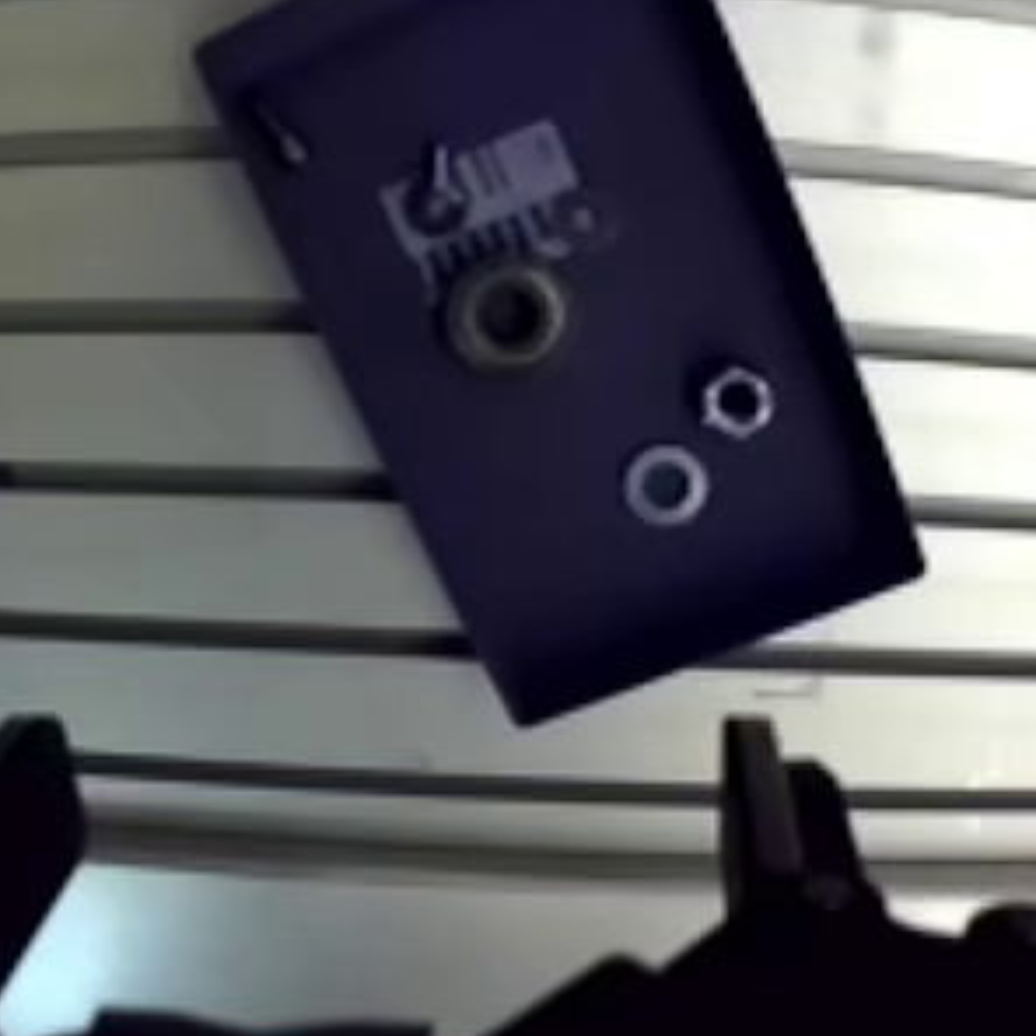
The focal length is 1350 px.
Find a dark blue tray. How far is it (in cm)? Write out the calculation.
Location: (484, 106)
Endpoints: (356, 398), (789, 201)
Apparent size = sqrt((789 - 356)**2 + (398 - 201)**2) = 476 px
Actual size ~ 12.9 cm
Distance = focal length * actual size / apparent size = 1350 * 12.9 / 476 = 36.6 cm
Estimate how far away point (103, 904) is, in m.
0.432
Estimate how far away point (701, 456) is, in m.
0.378
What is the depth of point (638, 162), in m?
0.345
